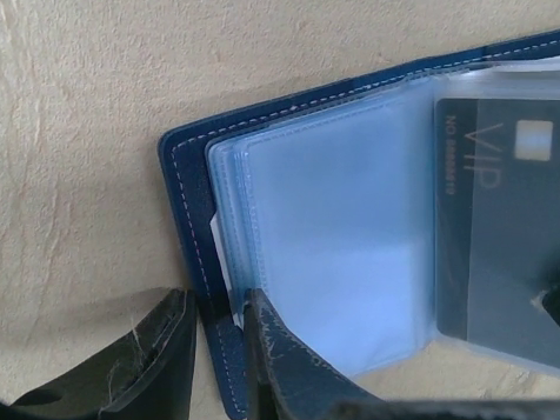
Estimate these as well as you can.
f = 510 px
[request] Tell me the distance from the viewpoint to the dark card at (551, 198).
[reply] 14.7cm.
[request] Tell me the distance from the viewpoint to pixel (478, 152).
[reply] 15.0cm.
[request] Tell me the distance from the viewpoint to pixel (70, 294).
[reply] 14.0cm.
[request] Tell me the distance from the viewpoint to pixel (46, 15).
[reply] 11.3cm.
